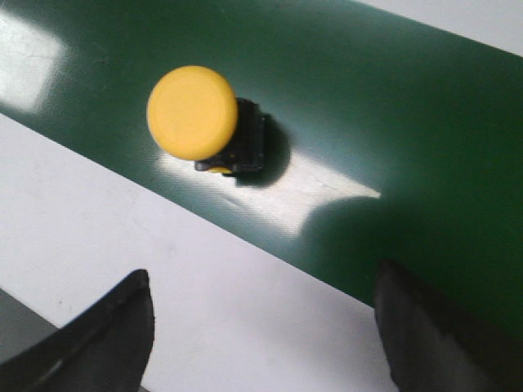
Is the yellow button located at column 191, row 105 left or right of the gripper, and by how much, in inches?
1.2 in to the left or so.
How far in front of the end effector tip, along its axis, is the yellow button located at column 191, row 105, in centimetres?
5.7 cm or so.
